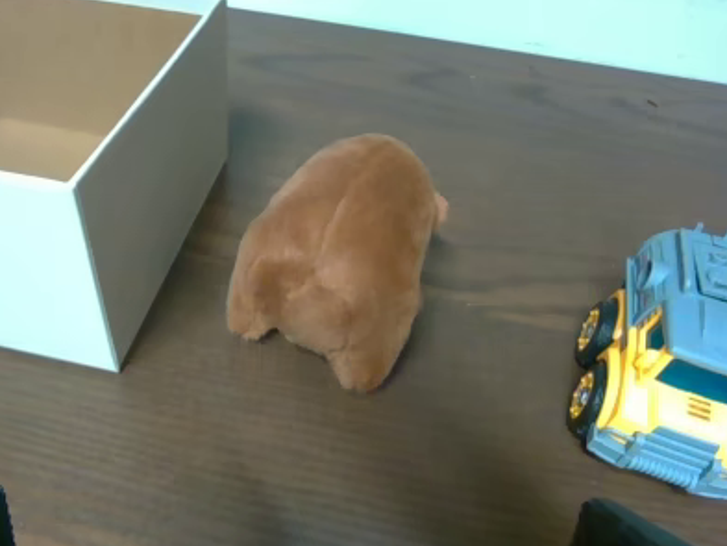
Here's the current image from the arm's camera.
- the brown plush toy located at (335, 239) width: 7.1 cm
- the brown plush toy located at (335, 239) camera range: 23.3 cm
